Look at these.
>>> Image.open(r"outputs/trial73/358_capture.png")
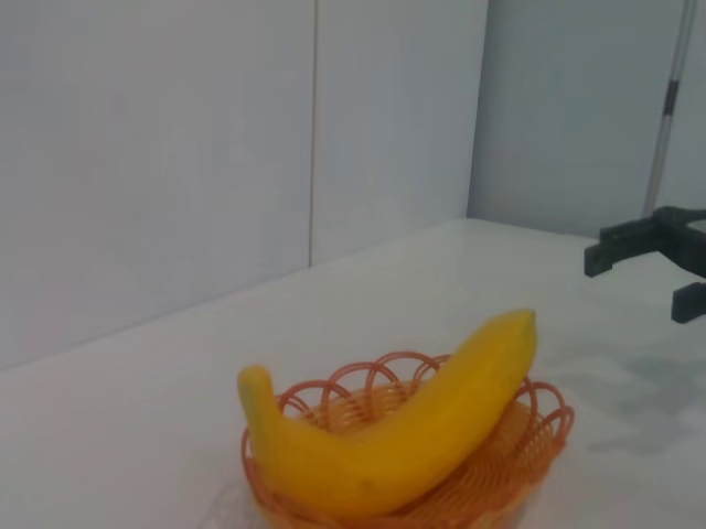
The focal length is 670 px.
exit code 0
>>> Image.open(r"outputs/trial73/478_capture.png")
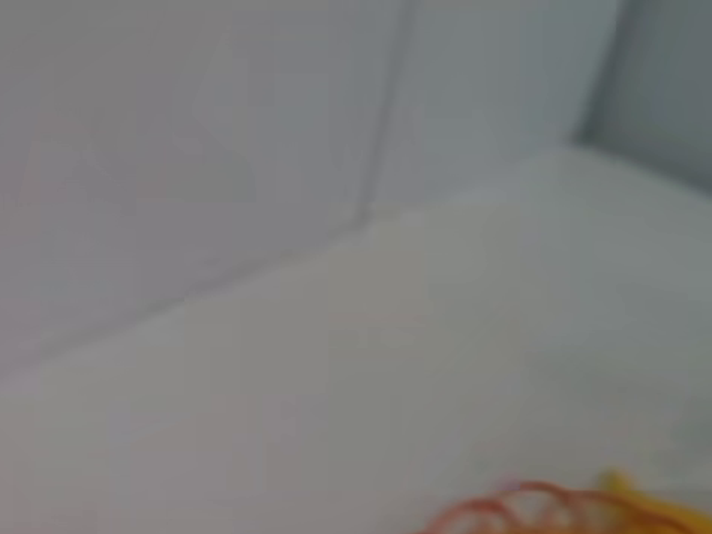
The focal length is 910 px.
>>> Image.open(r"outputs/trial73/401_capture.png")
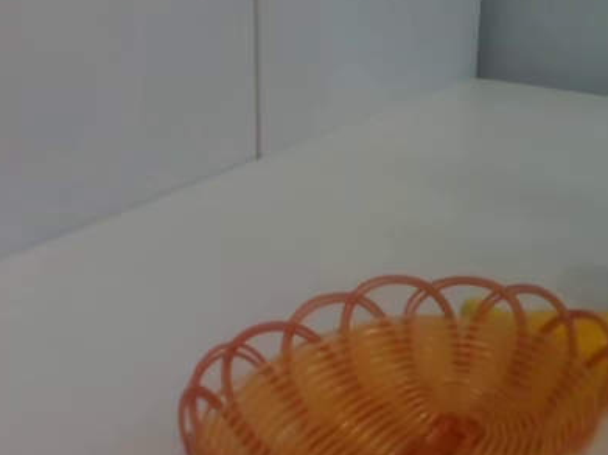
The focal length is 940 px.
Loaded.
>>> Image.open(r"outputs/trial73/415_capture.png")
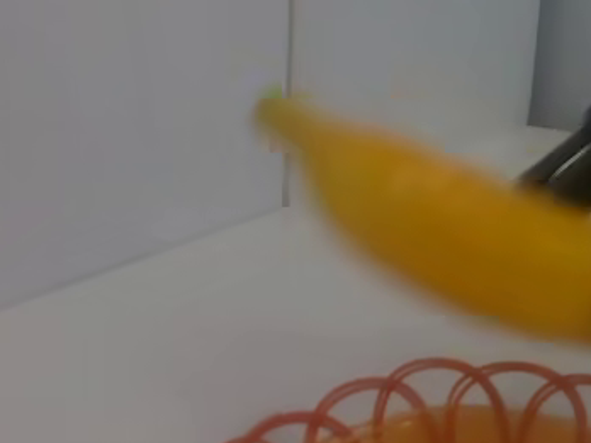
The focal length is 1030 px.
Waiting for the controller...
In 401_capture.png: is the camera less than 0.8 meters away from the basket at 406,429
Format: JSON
{"answer": true}

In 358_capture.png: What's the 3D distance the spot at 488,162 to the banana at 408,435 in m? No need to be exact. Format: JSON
{"answer_m": 0.76}

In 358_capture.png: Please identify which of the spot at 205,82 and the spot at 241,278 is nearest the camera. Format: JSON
{"answer": "spot at 205,82"}

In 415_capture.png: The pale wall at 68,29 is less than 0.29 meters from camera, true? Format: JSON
{"answer": false}

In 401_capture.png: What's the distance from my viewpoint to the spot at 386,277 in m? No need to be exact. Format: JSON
{"answer_m": 0.52}

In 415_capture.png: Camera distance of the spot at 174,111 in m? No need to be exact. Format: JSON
{"answer_m": 0.61}

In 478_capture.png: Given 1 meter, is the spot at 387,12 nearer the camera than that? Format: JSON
{"answer": true}

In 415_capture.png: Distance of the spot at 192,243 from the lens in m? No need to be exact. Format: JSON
{"answer_m": 0.65}

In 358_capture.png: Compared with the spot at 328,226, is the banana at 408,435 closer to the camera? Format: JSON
{"answer": true}

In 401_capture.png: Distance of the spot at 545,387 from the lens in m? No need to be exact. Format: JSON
{"answer_m": 0.38}

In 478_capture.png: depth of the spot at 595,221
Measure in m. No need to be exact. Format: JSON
{"answer_m": 0.83}

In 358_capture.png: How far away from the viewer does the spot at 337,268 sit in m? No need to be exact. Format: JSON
{"answer_m": 0.73}

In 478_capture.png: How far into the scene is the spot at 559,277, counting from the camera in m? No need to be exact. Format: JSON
{"answer_m": 0.70}

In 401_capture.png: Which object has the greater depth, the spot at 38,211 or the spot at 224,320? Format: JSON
{"answer": "spot at 38,211"}

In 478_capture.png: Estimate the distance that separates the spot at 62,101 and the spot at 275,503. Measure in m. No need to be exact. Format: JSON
{"answer_m": 0.22}

